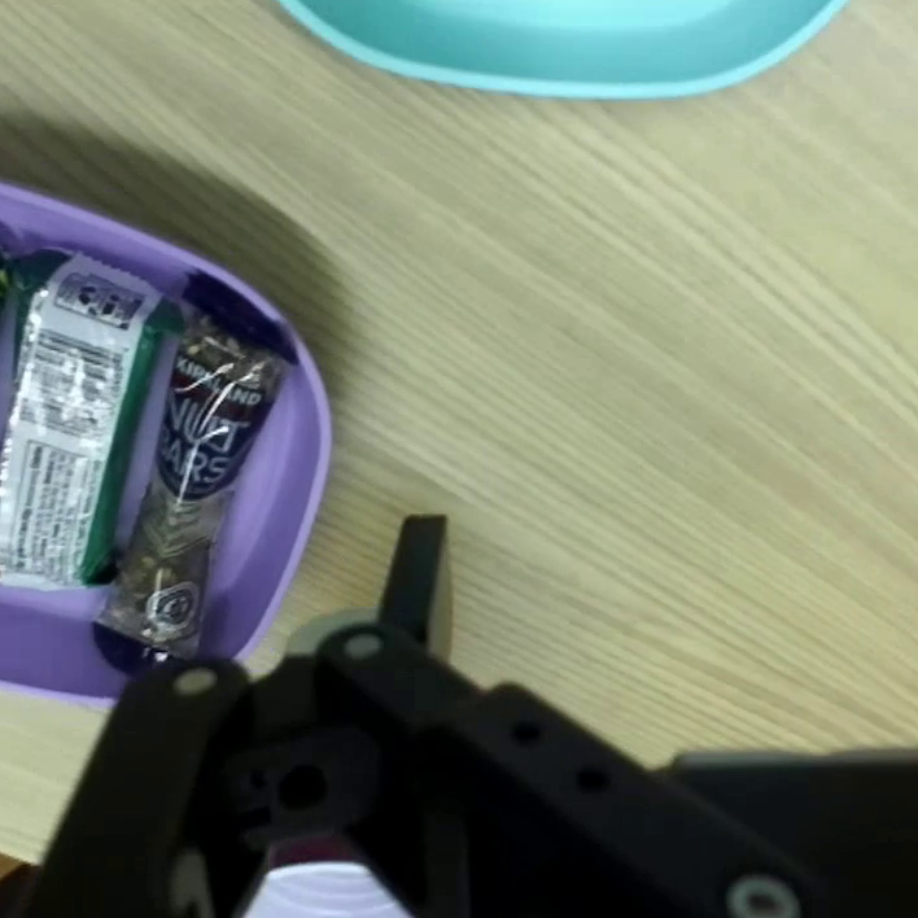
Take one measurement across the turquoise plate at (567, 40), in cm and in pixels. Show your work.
Physical span ≈ 13.1 cm
Edge pixels: (328, 41), (804, 41)
Apparent span = 804 − 328 = 476 px
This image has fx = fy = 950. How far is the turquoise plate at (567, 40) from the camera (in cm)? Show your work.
Depth = focal length × physical span ÷ apparent span = 950 × 13.1 ÷ 476 = 26.1 cm
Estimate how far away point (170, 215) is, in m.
0.303
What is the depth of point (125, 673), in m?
0.359
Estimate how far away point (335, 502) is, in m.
0.356
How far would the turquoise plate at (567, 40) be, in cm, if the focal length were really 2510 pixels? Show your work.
Depth = focal length × physical span ÷ apparent span = 2510 × 13.1 ÷ 476 = 69.1 cm
